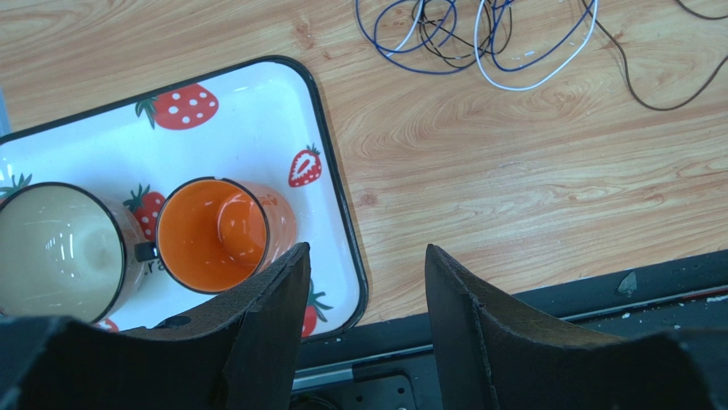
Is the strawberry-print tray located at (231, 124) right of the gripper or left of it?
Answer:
left
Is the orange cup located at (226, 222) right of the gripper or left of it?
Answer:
left
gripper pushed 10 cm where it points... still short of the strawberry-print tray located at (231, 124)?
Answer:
yes
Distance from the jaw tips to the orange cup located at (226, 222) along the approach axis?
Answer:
0.132 m
